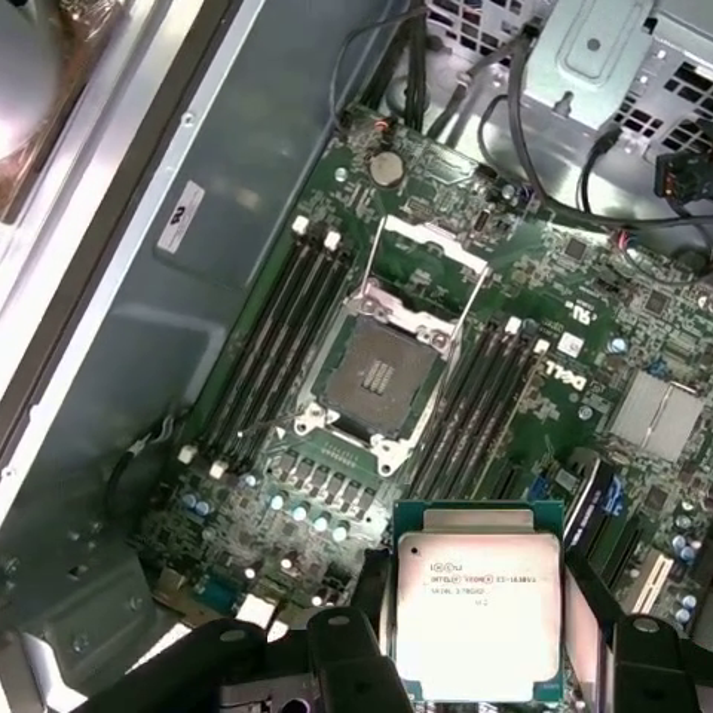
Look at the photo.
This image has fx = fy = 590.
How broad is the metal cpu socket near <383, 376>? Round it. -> 6 cm
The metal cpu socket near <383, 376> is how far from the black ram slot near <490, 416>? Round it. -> 7 cm
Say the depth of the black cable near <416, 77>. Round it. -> 36 cm
